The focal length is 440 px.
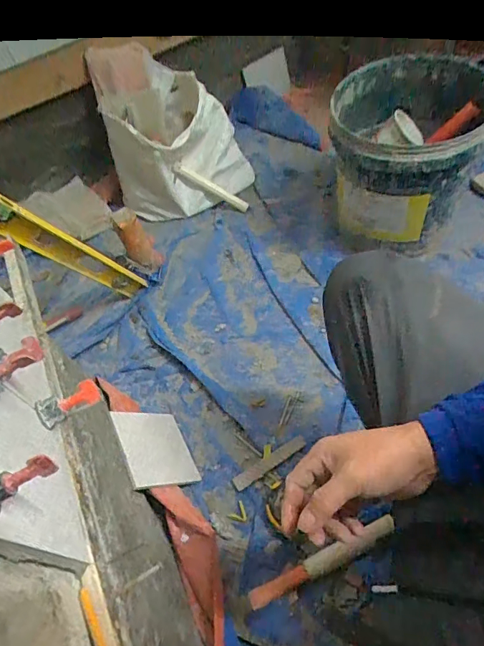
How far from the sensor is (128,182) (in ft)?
3.981

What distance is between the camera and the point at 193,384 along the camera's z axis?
91.2cm

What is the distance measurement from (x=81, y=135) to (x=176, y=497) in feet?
3.136

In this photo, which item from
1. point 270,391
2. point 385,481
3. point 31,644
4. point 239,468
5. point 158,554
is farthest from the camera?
point 270,391

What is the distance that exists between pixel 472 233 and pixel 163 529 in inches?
37.84

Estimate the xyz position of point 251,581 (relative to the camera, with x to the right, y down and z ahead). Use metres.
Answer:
(0.015, 0.404, 0.689)

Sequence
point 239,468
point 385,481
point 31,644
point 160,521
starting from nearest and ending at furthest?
1. point 31,644
2. point 385,481
3. point 160,521
4. point 239,468

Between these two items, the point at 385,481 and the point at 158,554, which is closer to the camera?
the point at 385,481

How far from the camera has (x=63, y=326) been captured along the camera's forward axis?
1.051m

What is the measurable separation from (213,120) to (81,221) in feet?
1.610

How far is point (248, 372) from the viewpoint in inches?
36.53

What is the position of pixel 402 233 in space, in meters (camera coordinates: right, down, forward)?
(0.346, -0.193, 0.947)

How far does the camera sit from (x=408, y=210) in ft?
2.940

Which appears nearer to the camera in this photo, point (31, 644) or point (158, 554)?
point (31, 644)

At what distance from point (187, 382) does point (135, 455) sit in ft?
0.672

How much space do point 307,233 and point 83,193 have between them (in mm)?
651

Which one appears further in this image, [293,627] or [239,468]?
[239,468]

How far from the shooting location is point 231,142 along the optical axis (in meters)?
1.178

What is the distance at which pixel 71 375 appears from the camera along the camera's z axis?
67.8 cm

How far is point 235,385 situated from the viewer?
2.983 ft

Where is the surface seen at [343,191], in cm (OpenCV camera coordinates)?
(20.7, -26.8, 89.9)

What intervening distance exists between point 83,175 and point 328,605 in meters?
1.159

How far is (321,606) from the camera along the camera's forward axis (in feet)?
2.181
